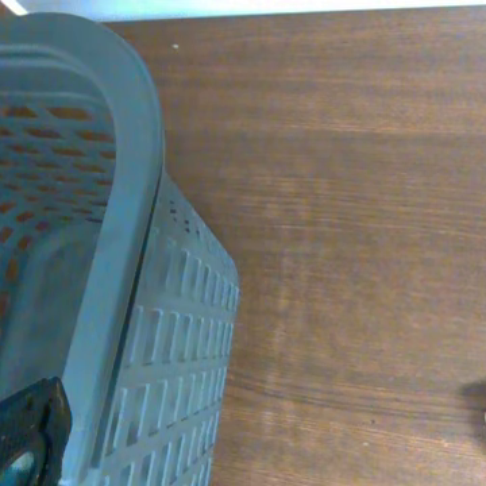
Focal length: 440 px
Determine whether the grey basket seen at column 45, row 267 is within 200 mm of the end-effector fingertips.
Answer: No
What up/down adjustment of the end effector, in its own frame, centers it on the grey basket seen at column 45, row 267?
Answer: Down by 144 mm
